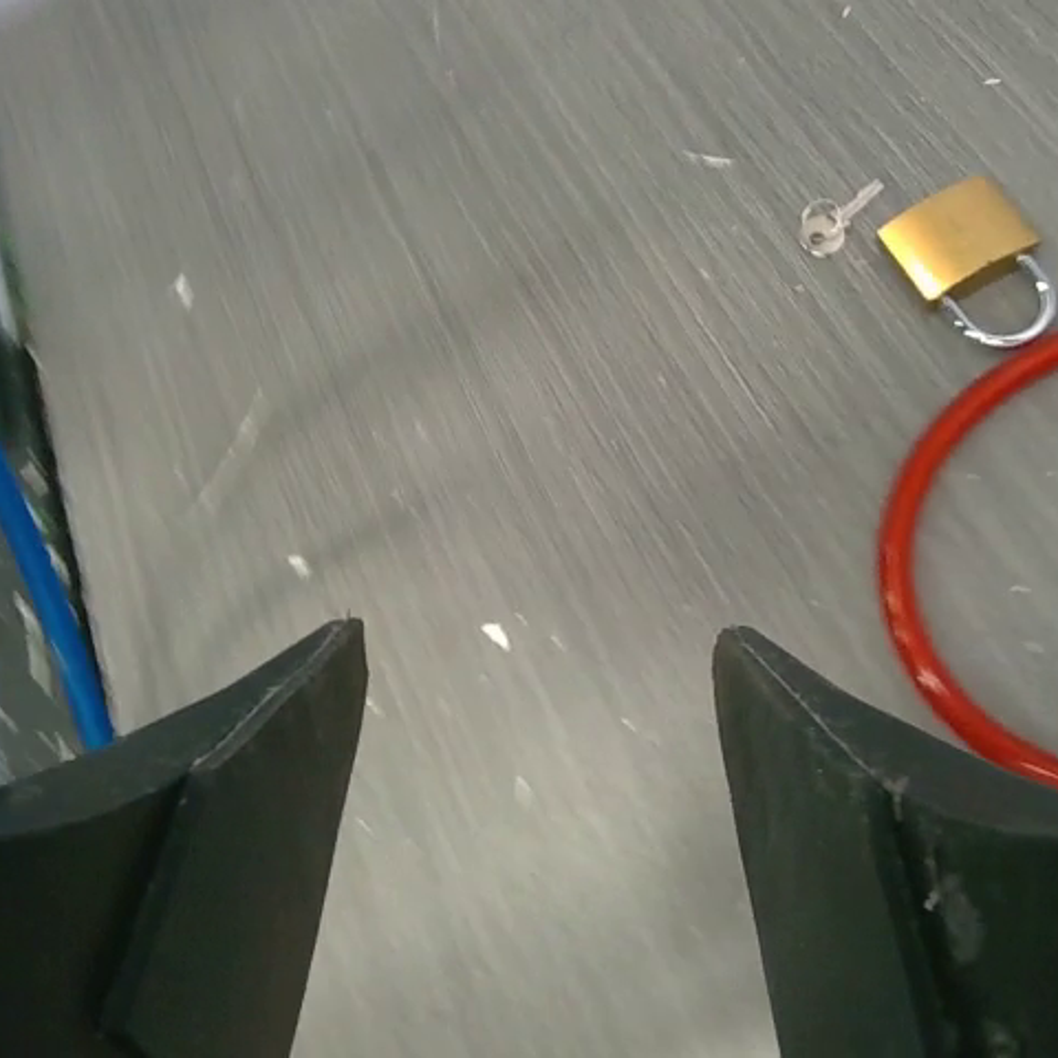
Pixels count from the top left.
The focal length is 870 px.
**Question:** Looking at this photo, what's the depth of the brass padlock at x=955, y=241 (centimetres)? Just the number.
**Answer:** 33.8

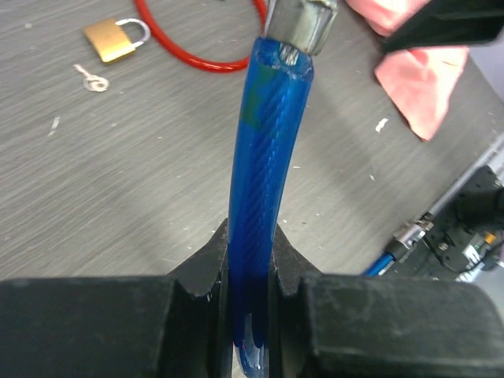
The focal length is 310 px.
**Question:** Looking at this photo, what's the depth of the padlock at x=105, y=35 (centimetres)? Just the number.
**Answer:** 35.9

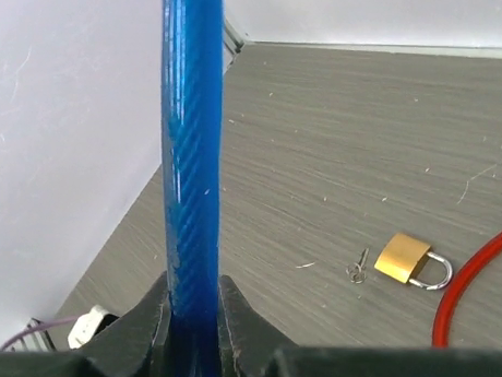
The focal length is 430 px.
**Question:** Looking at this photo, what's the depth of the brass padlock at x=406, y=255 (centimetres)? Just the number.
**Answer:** 44.5

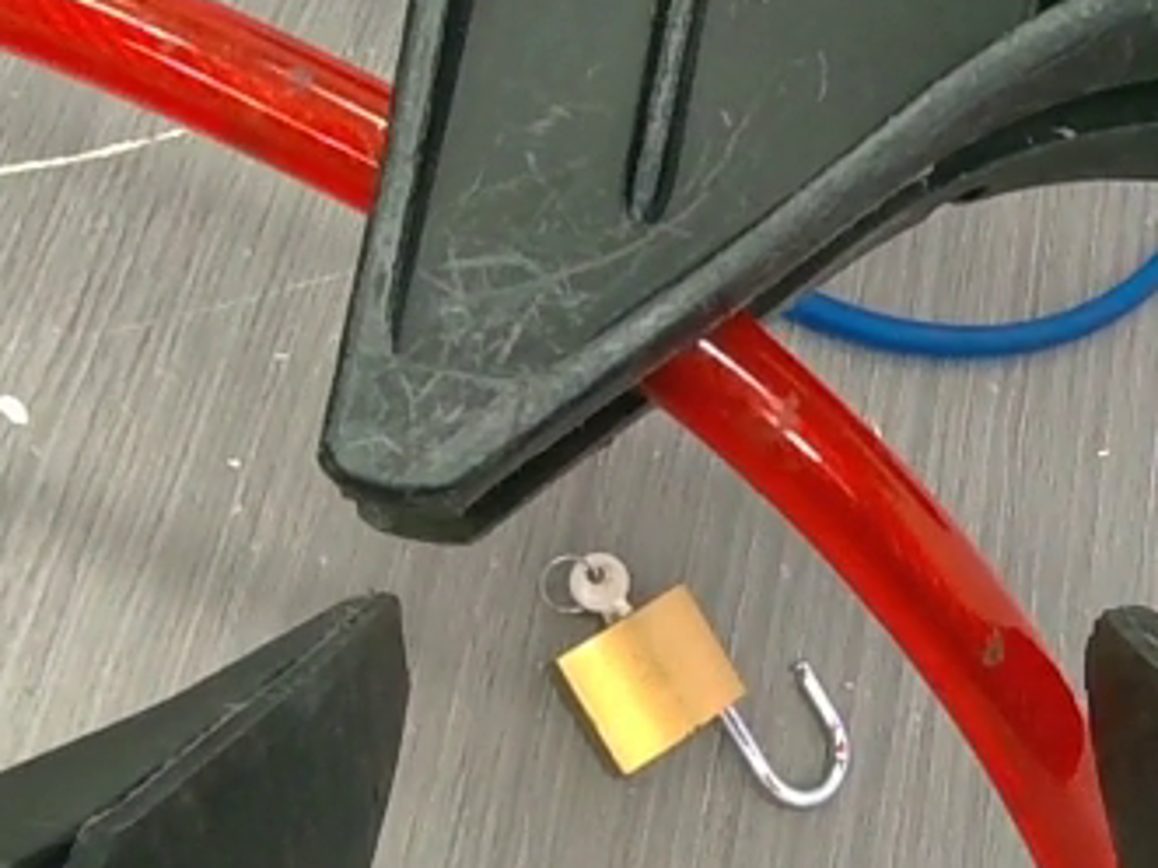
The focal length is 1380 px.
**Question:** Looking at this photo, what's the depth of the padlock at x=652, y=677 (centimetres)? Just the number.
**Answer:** 40.1

